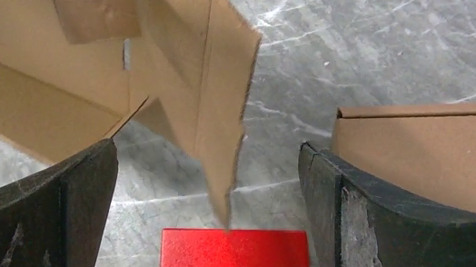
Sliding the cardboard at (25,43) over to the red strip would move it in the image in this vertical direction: down.
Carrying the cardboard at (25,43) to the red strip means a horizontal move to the right in the frame.
